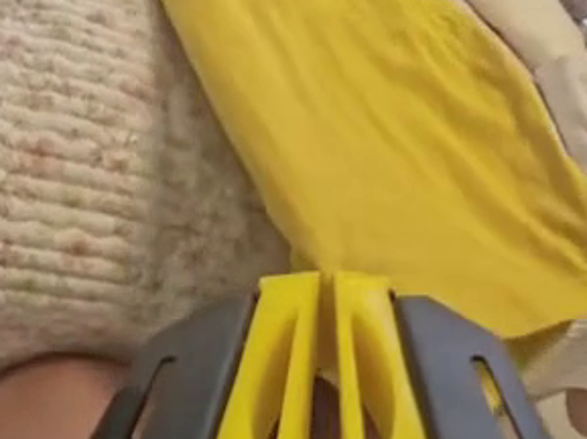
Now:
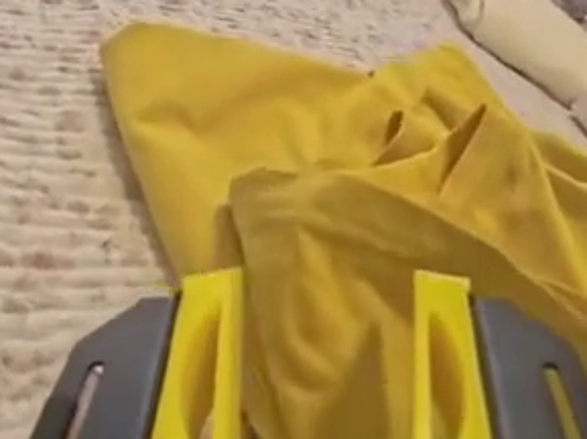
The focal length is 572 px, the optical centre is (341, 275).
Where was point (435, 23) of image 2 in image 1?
out of view
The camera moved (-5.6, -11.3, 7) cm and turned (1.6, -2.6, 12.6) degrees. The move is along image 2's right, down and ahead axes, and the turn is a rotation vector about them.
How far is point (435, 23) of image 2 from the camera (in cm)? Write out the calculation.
In image 1: out of view, so can't triangulate
Estimated depth: about 68.0 cm
